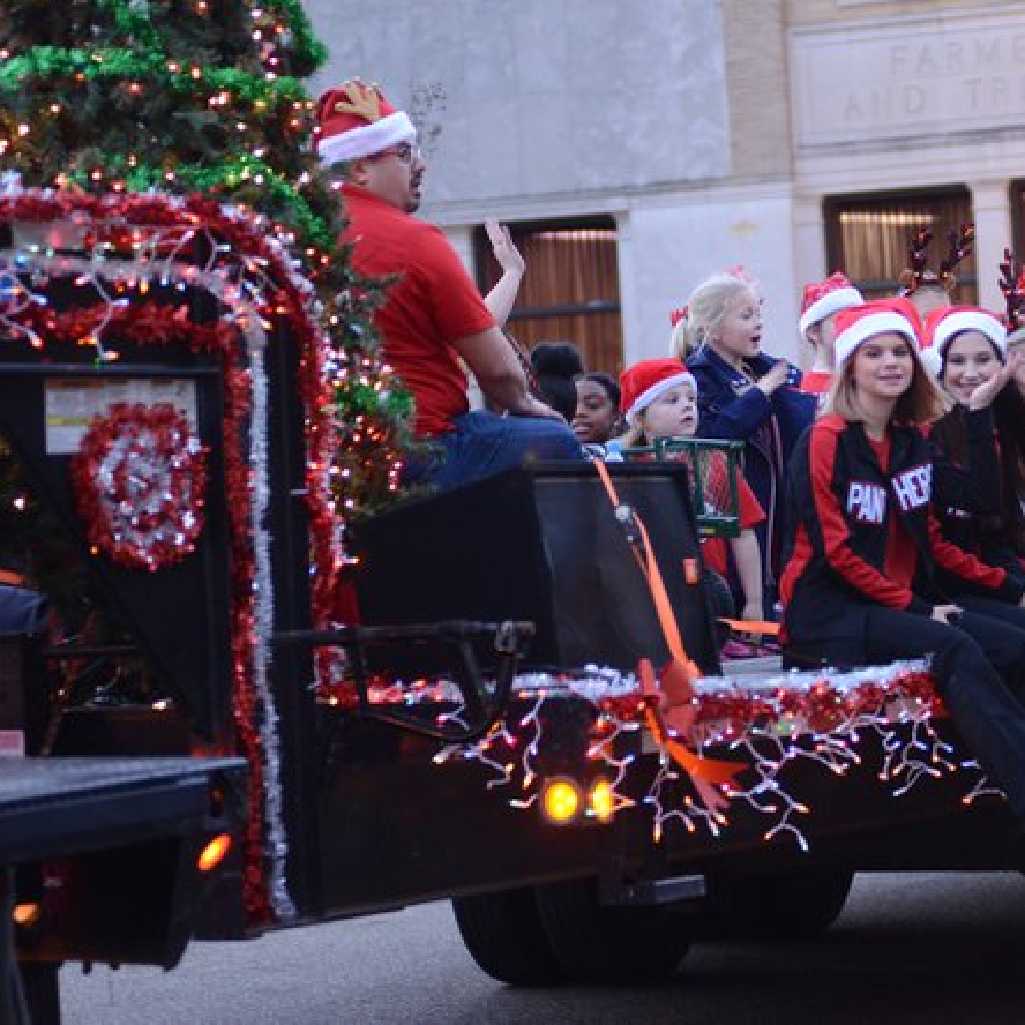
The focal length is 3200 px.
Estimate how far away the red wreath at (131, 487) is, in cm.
618.0
